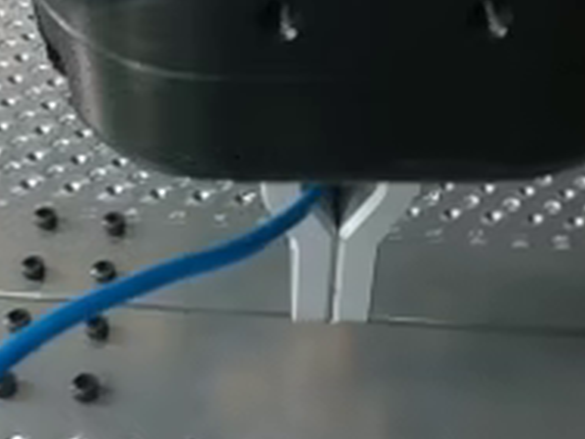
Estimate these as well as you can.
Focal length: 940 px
1. Please estimate how far the spot at pixel column 539, row 291 lies from the spot at pixel column 219, row 396. (Unit: centimeters)
15.4 cm
2. Checking: how far is the spot at pixel column 200, row 375 from my camera right now (centimeters)?
36.3 cm
3. Depth to the spot at pixel column 247, row 387, please. (Unit: centimeters)
36.2 cm
4. does the spot at pixel column 434, row 409 exceed 86 cm in distance from the camera
no
5. what is distance of the spot at pixel column 539, row 291 to the camera
(Unit: centimeters)
41.9 cm
6. Depth check: which is nearer the camera, the spot at pixel column 287, row 412 or the spot at pixel column 564, row 238?
the spot at pixel column 287, row 412
7. Less than 60 cm from the camera: is that where the spot at pixel column 219, row 396 is?
yes
